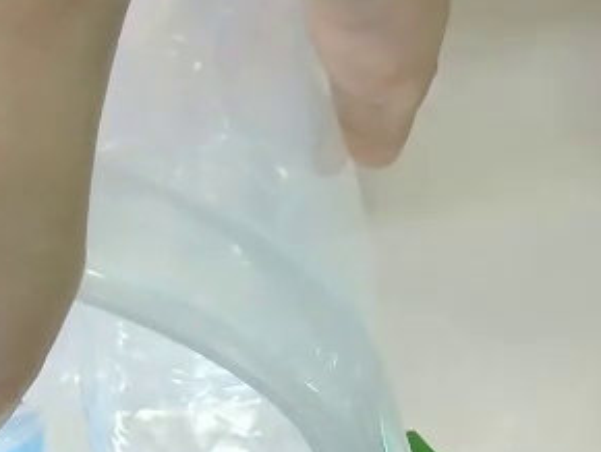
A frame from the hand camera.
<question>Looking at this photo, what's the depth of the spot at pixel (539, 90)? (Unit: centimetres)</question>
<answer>28</answer>
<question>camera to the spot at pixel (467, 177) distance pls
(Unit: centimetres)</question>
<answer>31</answer>
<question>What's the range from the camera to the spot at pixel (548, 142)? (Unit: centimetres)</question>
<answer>29</answer>
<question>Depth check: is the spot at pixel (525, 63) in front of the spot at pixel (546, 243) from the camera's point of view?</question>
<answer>yes</answer>
